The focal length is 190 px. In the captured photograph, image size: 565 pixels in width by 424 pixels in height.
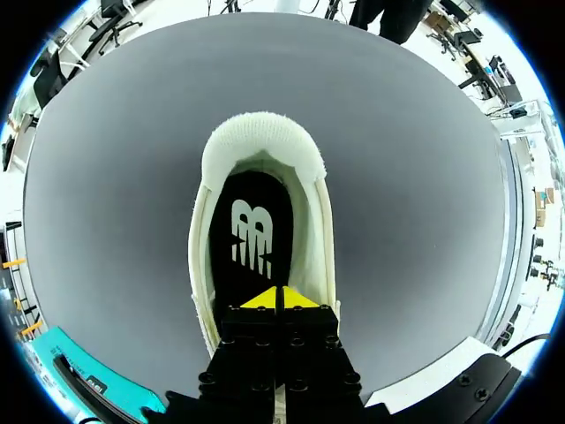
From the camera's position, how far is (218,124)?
0.168m

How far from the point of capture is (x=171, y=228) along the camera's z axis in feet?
0.542

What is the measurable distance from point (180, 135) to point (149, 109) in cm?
7.2

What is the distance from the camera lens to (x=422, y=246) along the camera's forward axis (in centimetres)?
19.2

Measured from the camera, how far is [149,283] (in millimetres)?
163

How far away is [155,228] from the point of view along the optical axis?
16.3 centimetres

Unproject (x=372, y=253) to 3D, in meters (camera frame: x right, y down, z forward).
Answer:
(0.101, 0.041, 0.184)

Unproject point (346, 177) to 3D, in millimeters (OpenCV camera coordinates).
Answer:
(67, -40, 180)

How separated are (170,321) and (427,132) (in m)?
0.431

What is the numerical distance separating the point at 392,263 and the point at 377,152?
0.429 ft

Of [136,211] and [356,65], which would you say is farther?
[356,65]

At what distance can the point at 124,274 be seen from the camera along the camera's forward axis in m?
0.159

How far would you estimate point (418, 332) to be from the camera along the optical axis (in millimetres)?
198

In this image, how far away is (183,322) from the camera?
0.548ft

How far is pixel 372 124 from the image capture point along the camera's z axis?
0.601ft

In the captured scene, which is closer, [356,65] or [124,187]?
[124,187]

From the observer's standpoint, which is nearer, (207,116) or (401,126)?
(207,116)

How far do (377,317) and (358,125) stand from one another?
23.3 cm

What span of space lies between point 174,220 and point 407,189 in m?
0.264

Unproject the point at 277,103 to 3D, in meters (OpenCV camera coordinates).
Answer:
(-0.003, -0.120, 0.173)

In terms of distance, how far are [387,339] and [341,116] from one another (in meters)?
0.301
